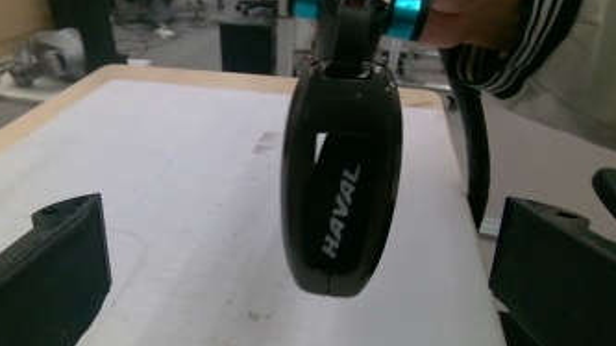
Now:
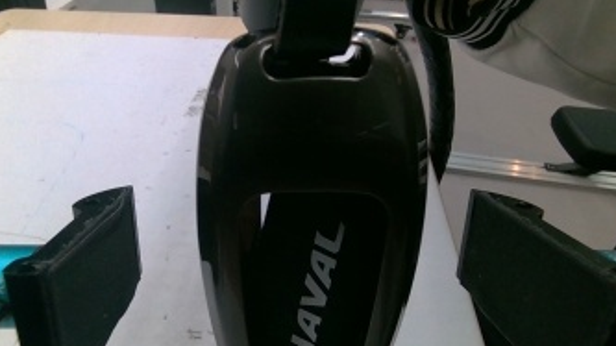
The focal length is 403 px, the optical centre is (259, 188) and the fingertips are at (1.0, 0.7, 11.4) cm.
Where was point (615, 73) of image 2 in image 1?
out of view
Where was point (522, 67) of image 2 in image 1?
[542, 115]
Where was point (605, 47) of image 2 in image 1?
[611, 101]
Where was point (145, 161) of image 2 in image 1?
[218, 184]
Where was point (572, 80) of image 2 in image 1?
[585, 127]
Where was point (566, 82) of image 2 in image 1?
[581, 128]
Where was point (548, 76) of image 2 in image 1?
[565, 124]
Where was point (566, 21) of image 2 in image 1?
[573, 78]
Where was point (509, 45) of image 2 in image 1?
[528, 96]
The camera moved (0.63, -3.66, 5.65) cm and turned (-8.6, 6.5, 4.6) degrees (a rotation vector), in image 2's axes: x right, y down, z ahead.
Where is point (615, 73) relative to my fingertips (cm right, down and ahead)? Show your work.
In image 1: out of view, so can't triangulate
Depth ≈ 21.3 cm
Right of the camera ≈ 19.0 cm
Down from the camera ≈ -6.2 cm
From the fingertips = (right, down, depth) − fingertips = (19.0, -6.2, 21.3) − (1.0, 0.7, 11.4) = (18.0, -6.9, 9.9) cm
Would closing now pinch that exact spot? no
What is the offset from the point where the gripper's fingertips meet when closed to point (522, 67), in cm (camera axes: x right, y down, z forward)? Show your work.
In image 1: (542, 115)
Lens distortion: small
Corrected for the turn = (542, 115) rotated by (8.6, -6.5, -4.6) degrees = (480, 37)
Shift in x = 480 − 522 = -42 px
Pixels from centre = 480 − 259 = 221 px
Depth = (focal length × move right − pixels from centre × move ahead) ÷ shift = (403 × 0.63 − 221 × 5.65) ÷ (-42) = (253.89 − 1248.65) ÷ (-42) = -994.76 ÷ (-42) = 23.7 cm
Right of the camera ≈ 15.7 cm
Down from the camera ≈ -7.2 cm
From the fingertips = (right, down, depth) − fingertips = (15.7, -7.2, 23.7) − (1.0, 0.7, 11.4) = (14.7, -7.9, 12.3) cm
Would closing now pinch that exact spot? no
